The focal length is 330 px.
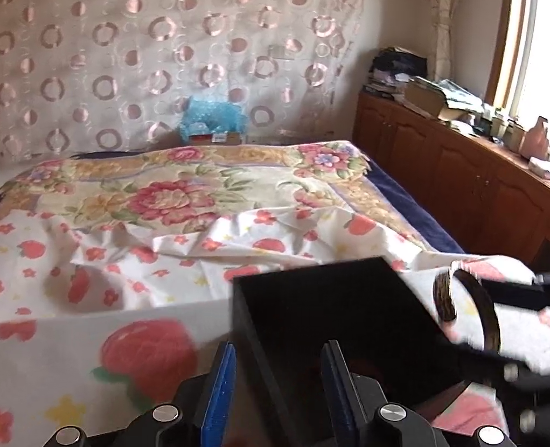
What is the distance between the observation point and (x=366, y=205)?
3.529ft

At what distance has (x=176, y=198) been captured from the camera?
997 mm

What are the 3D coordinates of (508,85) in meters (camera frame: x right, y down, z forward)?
(1.364, -0.876, 1.488)

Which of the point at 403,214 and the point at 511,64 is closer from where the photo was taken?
the point at 403,214

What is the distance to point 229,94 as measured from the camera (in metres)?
1.90

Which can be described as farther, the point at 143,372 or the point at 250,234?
the point at 250,234

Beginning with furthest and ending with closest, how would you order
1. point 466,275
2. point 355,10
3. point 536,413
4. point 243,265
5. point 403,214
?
point 355,10 > point 403,214 > point 243,265 > point 466,275 > point 536,413

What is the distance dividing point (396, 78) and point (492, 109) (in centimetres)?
63.0

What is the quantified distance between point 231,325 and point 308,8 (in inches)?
79.52

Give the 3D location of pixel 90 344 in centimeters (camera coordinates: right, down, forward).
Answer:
(-14.7, 9.1, 22.0)

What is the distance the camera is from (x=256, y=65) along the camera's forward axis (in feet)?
6.02

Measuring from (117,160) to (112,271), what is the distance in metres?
0.76

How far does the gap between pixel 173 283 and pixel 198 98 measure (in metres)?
1.51

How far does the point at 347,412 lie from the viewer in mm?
74

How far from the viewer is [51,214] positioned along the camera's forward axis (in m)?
0.81

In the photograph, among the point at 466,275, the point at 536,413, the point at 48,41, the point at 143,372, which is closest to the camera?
the point at 536,413

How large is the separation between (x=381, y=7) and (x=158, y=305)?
87.96 inches

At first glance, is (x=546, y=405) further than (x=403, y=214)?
No

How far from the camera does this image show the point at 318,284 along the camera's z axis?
0.801 ft

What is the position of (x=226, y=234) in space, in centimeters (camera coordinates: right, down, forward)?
(-12.1, 2.5, 82.7)

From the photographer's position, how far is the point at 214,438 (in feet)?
0.24

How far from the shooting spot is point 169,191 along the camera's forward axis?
40.75 inches

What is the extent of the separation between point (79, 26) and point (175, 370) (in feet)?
6.35
